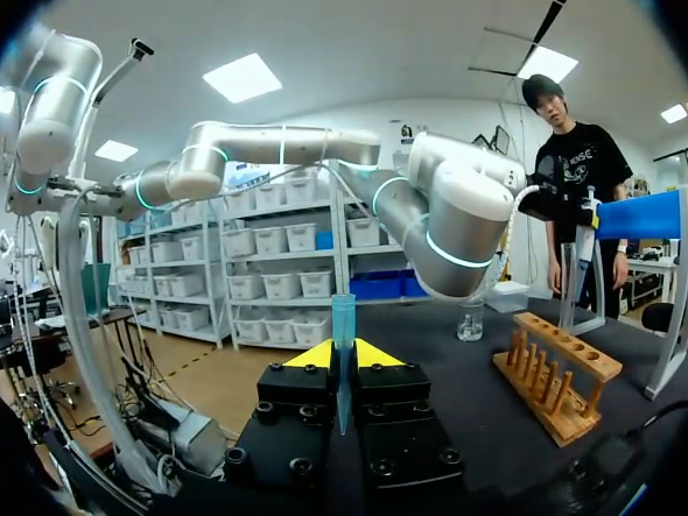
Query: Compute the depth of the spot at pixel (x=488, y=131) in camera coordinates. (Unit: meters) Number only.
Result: 2.2
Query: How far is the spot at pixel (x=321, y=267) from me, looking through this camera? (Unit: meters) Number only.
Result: 2.5
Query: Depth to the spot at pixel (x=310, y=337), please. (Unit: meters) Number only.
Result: 2.1
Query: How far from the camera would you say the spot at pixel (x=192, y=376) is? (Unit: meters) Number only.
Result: 1.6
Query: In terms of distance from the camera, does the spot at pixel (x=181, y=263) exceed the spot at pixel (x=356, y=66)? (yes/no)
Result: Yes
